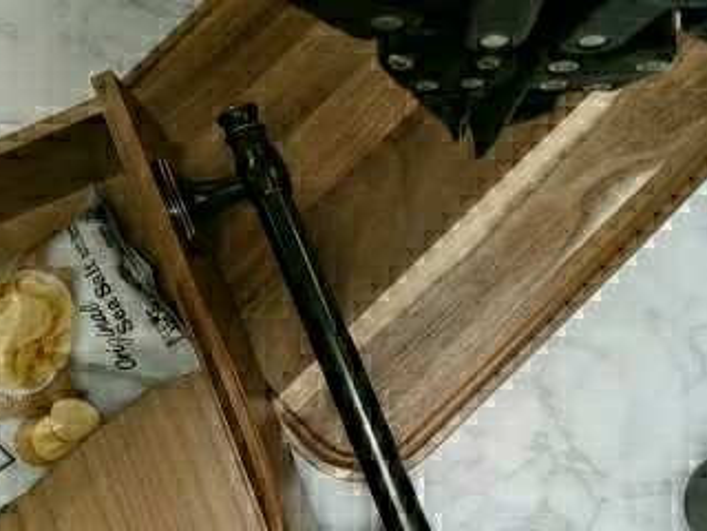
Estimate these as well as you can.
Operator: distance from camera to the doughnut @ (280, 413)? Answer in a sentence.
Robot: I don't see a doughnut.
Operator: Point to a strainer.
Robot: I can't spot any strainer.
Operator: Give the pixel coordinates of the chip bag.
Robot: (23, 366)
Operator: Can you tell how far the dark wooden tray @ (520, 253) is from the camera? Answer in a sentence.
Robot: The camera sees the dark wooden tray @ (520, 253) at a depth of 43.6 cm.
